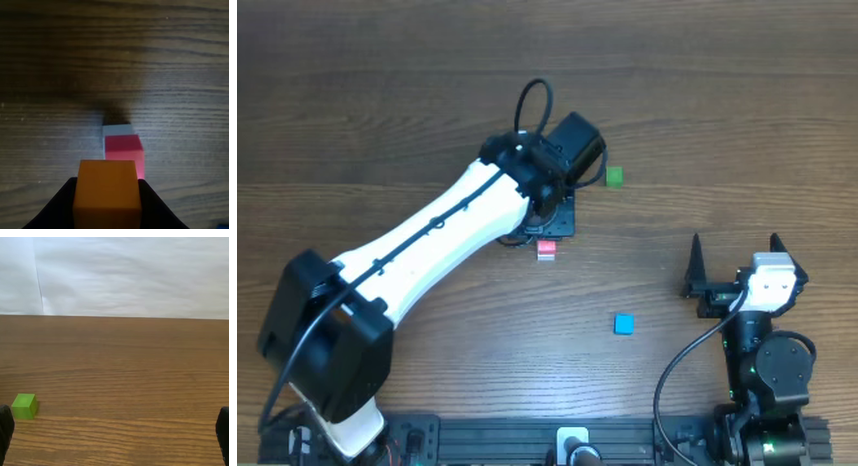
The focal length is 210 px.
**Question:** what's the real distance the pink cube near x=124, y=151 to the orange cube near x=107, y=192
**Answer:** 0.053 m

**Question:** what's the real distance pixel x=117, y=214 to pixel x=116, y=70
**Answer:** 0.119 m

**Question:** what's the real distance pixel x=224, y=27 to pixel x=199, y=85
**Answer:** 0.048 m

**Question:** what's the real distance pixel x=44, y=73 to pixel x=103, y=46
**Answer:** 0.053 m

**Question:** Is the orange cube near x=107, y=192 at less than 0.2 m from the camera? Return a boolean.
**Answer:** true

